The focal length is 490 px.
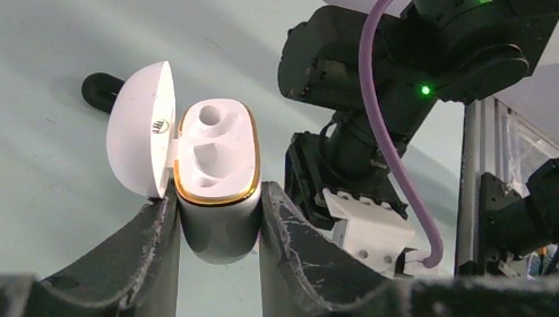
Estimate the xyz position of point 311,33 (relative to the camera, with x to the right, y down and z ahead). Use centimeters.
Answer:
(2.1, -8.5, 32.8)

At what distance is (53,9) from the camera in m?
0.502

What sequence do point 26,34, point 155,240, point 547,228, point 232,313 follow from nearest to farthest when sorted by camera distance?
point 155,240 < point 232,313 < point 26,34 < point 547,228

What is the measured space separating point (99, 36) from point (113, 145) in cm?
44.6

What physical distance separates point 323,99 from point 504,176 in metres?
0.528

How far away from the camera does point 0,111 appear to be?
41.2 cm

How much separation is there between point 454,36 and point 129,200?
29.8 cm

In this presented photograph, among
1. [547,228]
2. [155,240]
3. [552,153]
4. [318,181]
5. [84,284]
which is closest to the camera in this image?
[84,284]

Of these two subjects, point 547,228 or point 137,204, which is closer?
point 137,204

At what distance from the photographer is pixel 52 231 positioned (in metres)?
0.385

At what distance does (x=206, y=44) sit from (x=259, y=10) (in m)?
0.135

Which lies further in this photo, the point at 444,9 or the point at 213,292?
the point at 213,292

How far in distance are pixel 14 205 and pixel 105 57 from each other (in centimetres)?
19.6

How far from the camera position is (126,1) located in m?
0.563

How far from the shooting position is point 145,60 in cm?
53.1

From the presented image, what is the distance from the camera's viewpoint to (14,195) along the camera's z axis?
0.383m

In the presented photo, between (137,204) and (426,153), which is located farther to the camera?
(426,153)

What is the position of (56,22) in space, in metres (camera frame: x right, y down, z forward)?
(-0.241, -0.147, 0.495)

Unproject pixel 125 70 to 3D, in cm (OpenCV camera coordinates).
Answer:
(-16.8, -9.5, 50.8)

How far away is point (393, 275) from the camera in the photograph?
0.360m

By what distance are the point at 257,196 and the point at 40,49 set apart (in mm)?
431

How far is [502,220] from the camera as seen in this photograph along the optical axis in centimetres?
65.7

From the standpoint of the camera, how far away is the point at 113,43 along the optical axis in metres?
0.520
